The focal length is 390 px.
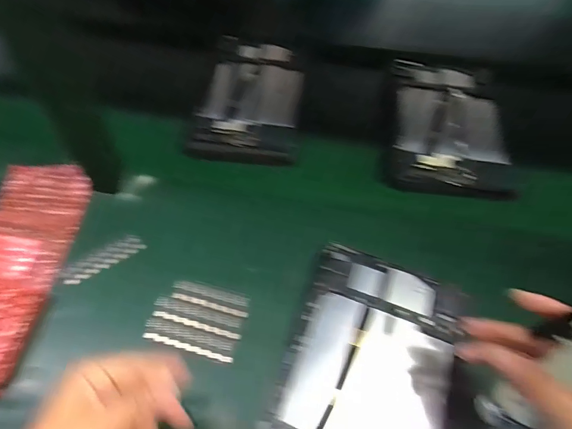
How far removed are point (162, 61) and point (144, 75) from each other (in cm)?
5.1

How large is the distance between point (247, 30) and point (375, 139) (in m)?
0.477

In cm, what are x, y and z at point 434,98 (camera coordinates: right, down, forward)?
(21.3, -16.8, 58.8)

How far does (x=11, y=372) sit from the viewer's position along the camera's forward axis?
36.7cm

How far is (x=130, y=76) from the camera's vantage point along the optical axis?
856 millimetres

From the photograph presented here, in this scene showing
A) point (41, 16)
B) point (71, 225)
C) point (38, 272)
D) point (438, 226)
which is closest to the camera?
point (38, 272)

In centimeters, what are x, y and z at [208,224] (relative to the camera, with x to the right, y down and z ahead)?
(-12.6, 1.7, 61.8)

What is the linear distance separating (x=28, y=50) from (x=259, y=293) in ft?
2.391

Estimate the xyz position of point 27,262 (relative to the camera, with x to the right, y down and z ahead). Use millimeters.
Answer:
(-299, 56, 425)

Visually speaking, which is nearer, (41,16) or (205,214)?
(205,214)

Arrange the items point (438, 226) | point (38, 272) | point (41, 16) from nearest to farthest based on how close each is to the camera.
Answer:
1. point (38, 272)
2. point (438, 226)
3. point (41, 16)

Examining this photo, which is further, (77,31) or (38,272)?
(77,31)

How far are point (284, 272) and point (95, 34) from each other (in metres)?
0.685

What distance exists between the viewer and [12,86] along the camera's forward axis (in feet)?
2.624

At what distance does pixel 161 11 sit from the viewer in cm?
82.2

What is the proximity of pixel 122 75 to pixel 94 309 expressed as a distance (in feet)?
1.796

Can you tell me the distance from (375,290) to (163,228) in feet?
1.170

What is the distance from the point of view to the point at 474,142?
1.770 ft

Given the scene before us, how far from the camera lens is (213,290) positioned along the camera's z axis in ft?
1.433

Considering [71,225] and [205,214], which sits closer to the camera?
[71,225]

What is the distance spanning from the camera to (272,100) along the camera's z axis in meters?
0.598

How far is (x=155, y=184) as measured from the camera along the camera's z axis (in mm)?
622

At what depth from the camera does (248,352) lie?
20.99 inches
